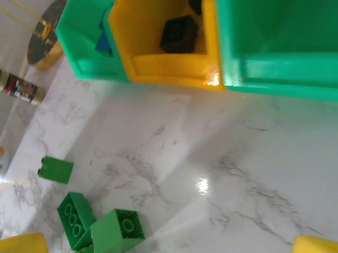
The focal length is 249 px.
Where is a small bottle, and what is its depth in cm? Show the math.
Location: (10, 83)
Edges: (6, 93), (13, 74)
Size in the image = √((13 - 6)² + (93 - 74)²) = 20 px
True size ≈ 3.6 cm
Depth = focal length · true size / size in the image = 249 · 3.6 / 20 = 44.8 cm
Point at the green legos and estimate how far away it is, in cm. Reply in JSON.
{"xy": [117, 231], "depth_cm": 22.5}
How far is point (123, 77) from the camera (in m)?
0.278
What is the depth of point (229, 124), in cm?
22.2
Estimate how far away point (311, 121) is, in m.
0.182
